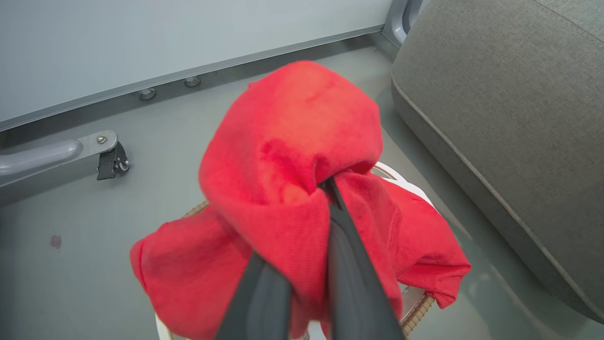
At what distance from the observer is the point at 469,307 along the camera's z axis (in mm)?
385

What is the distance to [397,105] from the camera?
49.2 centimetres

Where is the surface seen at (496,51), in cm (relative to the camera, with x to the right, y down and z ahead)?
(25.4, -15.5, 29.0)

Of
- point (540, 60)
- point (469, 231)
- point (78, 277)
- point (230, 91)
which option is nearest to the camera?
point (540, 60)

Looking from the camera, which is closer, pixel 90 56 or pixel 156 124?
pixel 90 56

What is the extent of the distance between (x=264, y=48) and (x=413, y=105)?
0.35m

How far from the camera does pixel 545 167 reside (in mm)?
283

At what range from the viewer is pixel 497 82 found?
0.30 m

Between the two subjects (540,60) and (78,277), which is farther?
(78,277)

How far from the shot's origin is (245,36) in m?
0.49

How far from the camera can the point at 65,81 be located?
0.39 meters

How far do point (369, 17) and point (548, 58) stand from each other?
0.46 meters

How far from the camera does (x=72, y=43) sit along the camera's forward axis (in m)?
0.35

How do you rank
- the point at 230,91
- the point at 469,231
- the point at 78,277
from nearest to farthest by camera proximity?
1. the point at 78,277
2. the point at 469,231
3. the point at 230,91

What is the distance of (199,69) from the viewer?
503 millimetres

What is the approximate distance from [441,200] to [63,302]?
674mm

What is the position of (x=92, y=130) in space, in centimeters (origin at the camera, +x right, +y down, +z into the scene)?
(-44.8, -8.4, 49.0)

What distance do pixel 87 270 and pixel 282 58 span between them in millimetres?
616

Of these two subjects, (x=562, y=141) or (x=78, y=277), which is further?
(x=78, y=277)

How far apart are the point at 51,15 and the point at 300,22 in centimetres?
43.6

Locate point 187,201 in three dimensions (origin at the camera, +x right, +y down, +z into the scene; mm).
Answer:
(-209, 57, 434)

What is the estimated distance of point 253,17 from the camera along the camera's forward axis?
1.525ft

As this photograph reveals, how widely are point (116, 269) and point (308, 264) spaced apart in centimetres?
44.5
